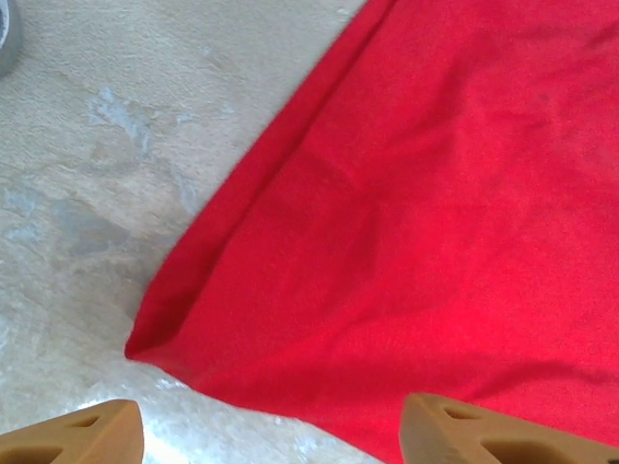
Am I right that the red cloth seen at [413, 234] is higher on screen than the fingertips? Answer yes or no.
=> yes
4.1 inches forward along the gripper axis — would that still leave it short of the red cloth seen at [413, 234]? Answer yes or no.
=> no
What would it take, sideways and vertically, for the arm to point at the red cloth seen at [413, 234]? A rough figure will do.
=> 2 inches to the right; 1 inch up
